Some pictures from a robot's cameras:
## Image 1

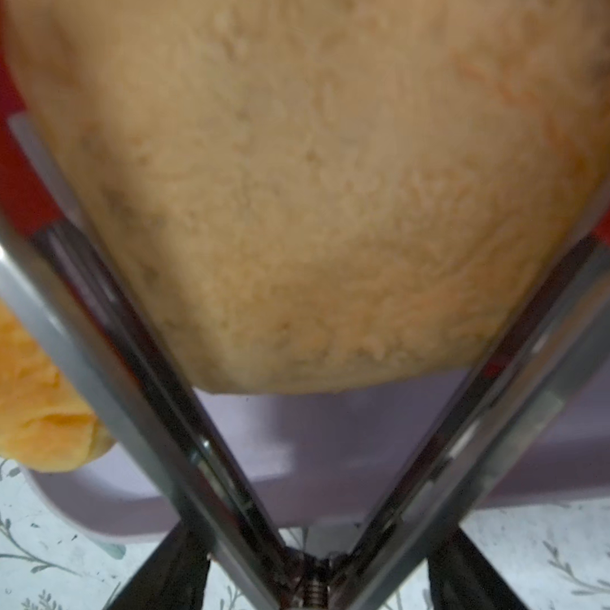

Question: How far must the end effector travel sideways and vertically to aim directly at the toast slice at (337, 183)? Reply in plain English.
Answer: The gripper is lined up with the toast slice at (337, 183) once it moves 4 millimetres right and 79 millimetres up.

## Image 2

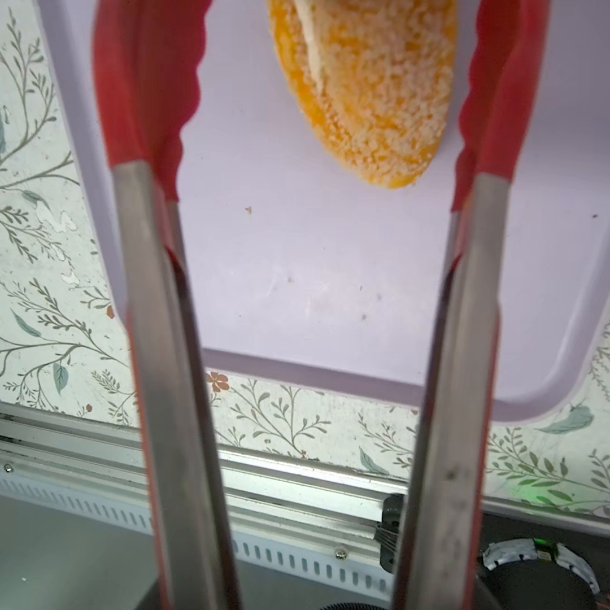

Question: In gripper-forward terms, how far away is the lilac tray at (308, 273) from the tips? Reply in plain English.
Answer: Looking down the gripper's axis, the fingertips are behind the lilac tray at (308, 273) by 136 millimetres.

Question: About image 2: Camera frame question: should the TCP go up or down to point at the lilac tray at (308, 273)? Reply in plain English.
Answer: For the jaws to point directly at the lilac tray at (308, 273), the camera frame direction is up.

